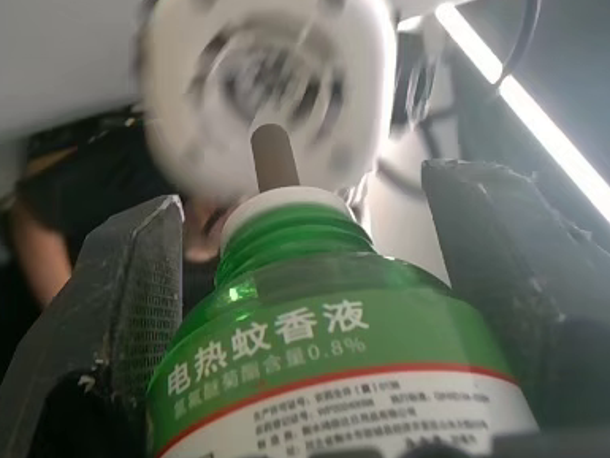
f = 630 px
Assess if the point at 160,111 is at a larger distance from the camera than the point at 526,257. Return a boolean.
true
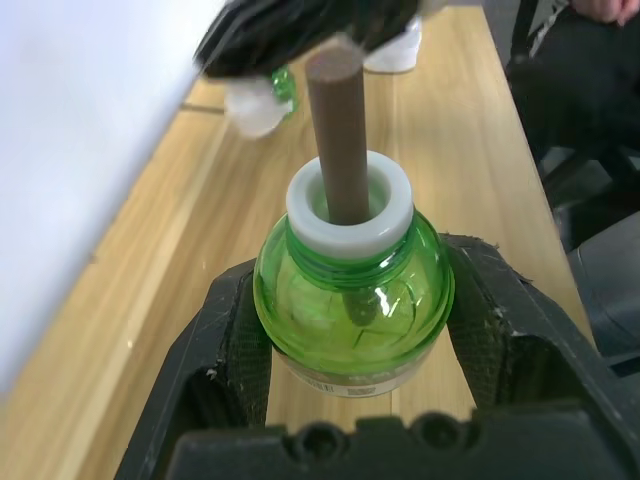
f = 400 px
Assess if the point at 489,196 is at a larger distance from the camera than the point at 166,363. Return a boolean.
true
